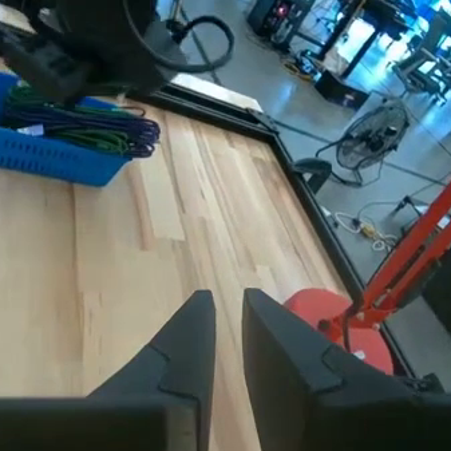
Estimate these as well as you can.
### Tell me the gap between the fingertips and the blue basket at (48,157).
15.5 in

